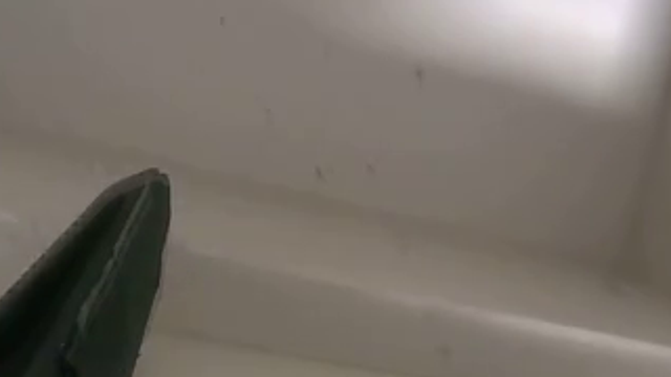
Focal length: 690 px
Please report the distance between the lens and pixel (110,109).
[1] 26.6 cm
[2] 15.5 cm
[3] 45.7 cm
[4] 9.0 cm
1
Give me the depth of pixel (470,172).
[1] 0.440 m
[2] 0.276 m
2
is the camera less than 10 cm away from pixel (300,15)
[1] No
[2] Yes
1
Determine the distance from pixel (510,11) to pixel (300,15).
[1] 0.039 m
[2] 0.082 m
2
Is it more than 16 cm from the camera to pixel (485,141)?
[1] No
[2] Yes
2
